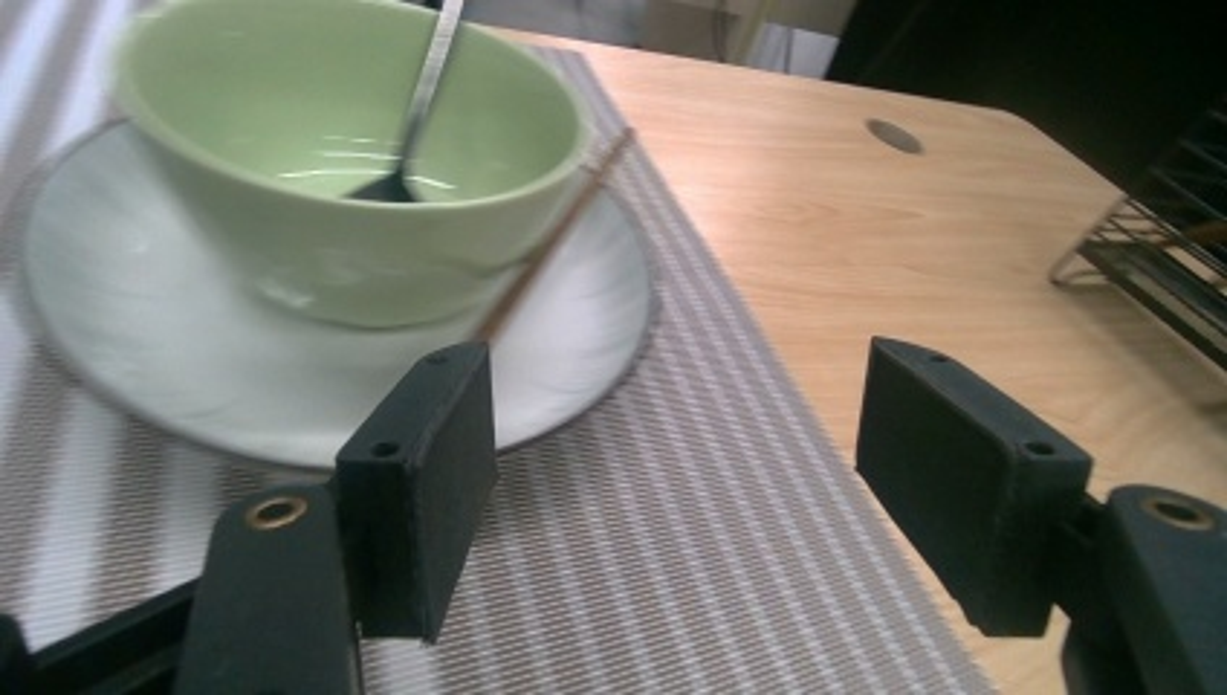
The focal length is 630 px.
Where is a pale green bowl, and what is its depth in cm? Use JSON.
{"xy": [267, 82], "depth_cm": 19.6}
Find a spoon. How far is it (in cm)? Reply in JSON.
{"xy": [389, 186], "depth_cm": 20.4}
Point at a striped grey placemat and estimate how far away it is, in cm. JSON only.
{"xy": [687, 566], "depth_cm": 18.3}
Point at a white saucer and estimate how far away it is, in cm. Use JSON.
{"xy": [259, 380], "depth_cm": 17.5}
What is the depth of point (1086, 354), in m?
0.34
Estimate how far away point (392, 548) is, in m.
0.07
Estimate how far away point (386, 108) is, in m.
0.22
